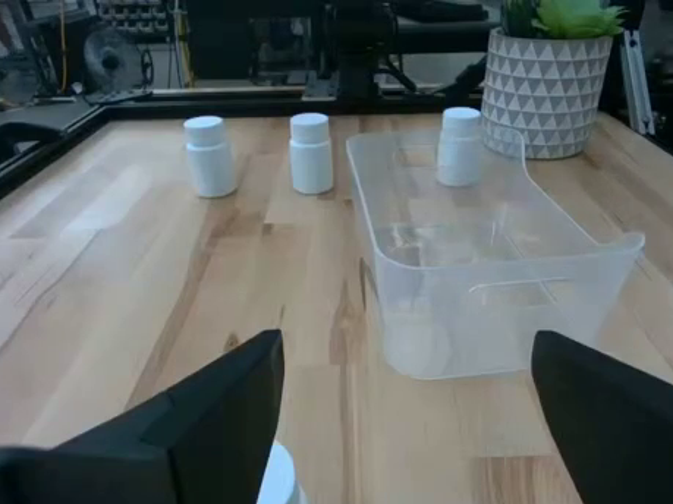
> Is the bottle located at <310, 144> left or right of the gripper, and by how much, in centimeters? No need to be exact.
7 cm to the left
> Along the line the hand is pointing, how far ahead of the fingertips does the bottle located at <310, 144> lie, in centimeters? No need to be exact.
39 cm
